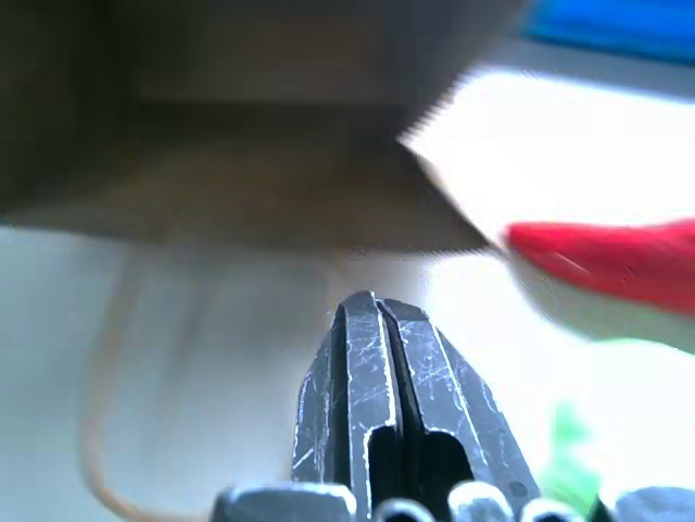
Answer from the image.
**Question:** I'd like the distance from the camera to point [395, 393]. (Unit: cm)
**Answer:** 6cm from the camera.

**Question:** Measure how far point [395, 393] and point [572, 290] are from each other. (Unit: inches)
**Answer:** It's about 5in.

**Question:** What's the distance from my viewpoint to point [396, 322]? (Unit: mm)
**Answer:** 76mm from the camera.

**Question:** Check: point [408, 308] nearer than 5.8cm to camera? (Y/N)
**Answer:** N

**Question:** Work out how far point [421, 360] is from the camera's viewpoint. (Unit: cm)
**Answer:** Its depth is about 7cm.

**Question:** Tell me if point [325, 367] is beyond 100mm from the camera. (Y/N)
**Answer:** N

